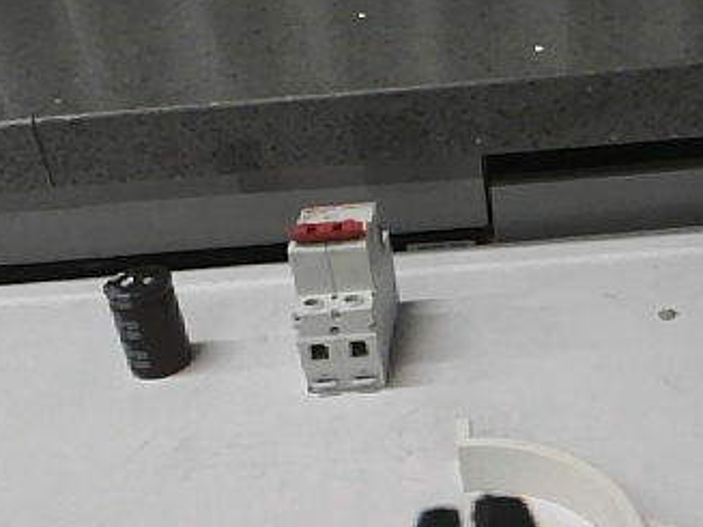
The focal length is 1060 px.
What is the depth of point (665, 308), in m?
0.508
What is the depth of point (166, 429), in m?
0.463
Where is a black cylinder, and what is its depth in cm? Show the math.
Position in the image: (142, 304)
Edges: (132, 268), (168, 375)
Apparent span = sqrt((168 - 132)^2 + (375 - 268)^2) = 113 px
Real span: about 5.2 cm
Distance = focal length * real span / apparent span = 1060 * 5.2 / 113 = 48.8 cm
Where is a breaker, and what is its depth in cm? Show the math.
Position in the image: (338, 244)
Edges: (338, 204), (351, 391)
Apparent span = sqrt((351 - 338)^2 + (391 - 204)^2) = 187 px
Real span: about 8.4 cm
Distance = focal length * real span / apparent span = 1060 * 8.4 / 187 = 47.6 cm
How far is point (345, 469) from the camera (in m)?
0.426
